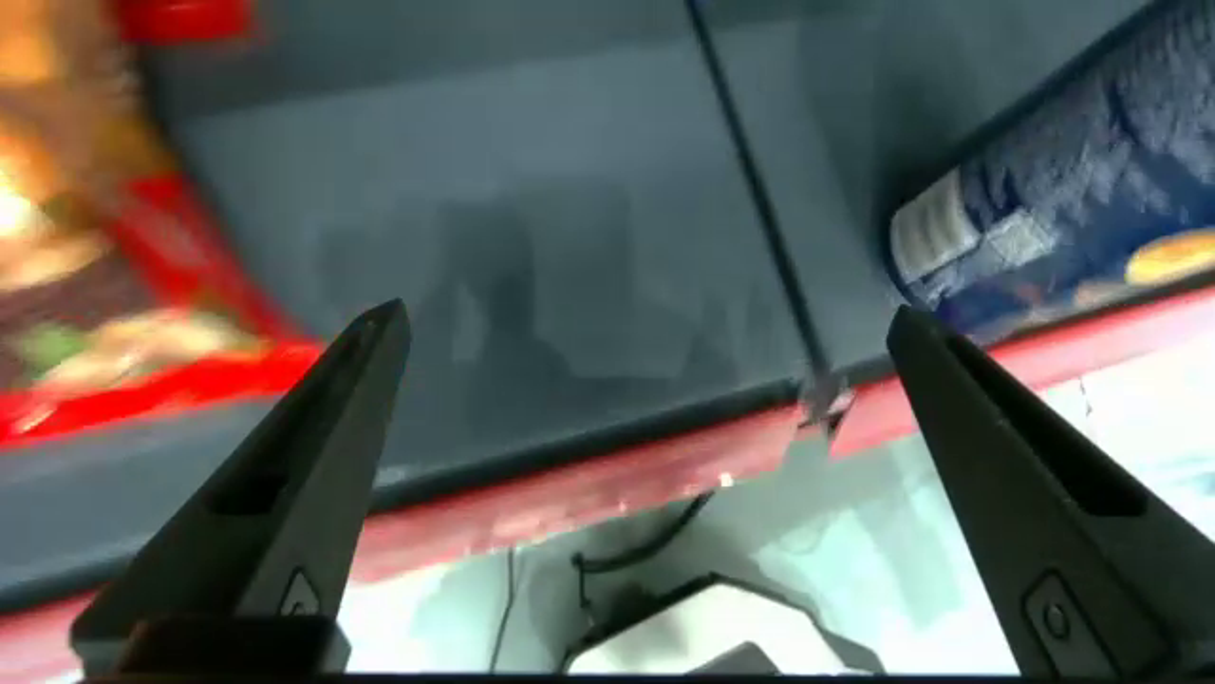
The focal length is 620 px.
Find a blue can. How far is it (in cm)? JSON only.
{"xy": [1065, 221], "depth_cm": 14.8}
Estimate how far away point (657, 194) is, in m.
0.212
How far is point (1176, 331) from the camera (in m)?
0.245
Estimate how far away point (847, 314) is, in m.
0.210
